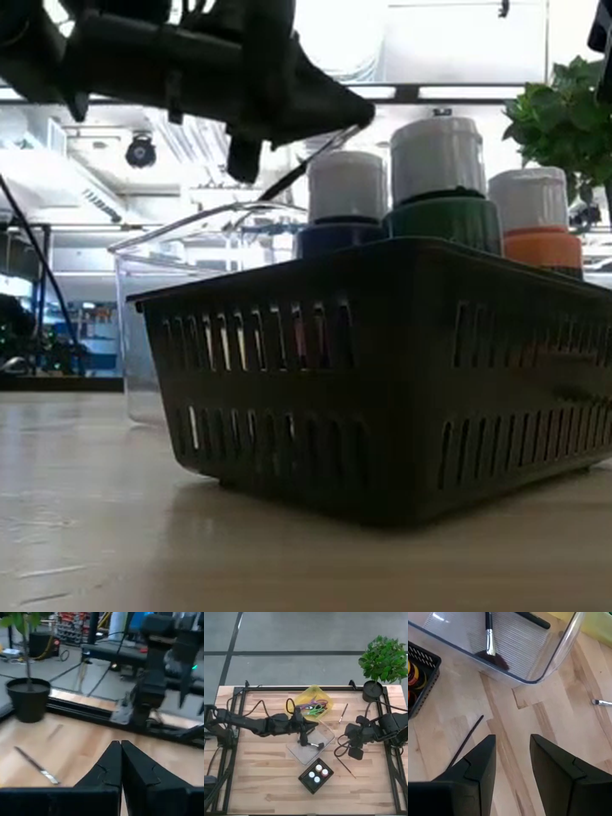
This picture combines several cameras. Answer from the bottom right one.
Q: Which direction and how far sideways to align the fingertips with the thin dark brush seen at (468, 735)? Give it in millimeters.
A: left 63 mm
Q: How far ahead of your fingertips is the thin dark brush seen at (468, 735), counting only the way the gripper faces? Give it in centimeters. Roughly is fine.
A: 18 cm
